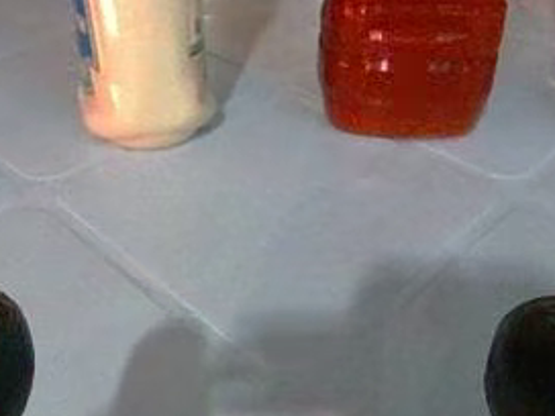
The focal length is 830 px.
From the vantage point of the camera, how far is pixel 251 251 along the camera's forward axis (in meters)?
0.217

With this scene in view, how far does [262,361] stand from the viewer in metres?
0.179

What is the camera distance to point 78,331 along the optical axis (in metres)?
0.188

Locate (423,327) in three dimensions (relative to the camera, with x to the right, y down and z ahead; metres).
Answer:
(0.033, 0.028, 0.191)

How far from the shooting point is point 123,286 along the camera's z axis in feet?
0.666

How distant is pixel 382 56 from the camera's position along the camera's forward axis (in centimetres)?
25.9

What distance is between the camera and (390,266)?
21.2 cm

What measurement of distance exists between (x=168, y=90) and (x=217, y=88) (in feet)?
0.186

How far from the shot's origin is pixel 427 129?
0.269 meters

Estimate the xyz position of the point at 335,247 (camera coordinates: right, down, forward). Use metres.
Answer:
(0.015, 0.011, 0.219)

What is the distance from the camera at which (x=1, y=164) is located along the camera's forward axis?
10.22 inches

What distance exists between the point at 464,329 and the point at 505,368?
0.297ft

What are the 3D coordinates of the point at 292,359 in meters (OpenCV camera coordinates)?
(0.003, 0.033, 0.180)

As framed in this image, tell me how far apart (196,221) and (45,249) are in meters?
0.042

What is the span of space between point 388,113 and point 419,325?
95mm

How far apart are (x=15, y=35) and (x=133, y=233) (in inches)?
7.06

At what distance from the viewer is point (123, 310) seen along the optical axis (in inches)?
7.66

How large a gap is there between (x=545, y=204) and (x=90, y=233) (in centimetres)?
12.6
